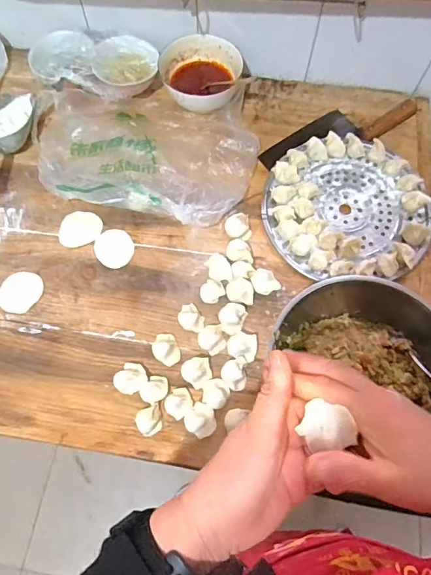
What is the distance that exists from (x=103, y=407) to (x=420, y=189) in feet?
1.924

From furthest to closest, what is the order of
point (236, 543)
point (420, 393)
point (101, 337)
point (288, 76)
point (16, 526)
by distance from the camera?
point (16, 526) → point (288, 76) → point (101, 337) → point (420, 393) → point (236, 543)

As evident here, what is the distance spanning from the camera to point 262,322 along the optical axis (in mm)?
630

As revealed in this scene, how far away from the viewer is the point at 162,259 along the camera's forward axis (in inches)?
26.35

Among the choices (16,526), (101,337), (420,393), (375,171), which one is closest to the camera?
(420,393)

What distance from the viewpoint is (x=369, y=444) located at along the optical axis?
29.0 centimetres

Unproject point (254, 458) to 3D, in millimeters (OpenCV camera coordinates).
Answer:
(24, 106, 269)

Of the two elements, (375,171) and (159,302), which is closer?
(159,302)

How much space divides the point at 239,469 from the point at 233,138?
0.577 m

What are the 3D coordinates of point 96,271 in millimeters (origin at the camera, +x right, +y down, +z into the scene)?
(-183, -25, 665)

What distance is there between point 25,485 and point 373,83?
5.408 ft

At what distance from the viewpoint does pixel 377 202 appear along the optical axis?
703 mm

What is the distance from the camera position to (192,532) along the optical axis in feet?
0.849

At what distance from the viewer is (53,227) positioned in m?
0.699

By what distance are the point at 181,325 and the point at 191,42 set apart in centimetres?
50.9

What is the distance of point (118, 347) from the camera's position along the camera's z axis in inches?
24.43

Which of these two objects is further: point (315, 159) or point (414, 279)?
point (315, 159)

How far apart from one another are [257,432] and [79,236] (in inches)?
20.18

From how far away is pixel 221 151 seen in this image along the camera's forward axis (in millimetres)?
721

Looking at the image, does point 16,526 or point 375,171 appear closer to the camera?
point 375,171

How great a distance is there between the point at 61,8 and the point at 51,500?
1157 mm

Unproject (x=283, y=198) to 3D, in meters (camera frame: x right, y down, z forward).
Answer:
(0.110, -0.143, 0.698)

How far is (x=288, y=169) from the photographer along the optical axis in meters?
0.701
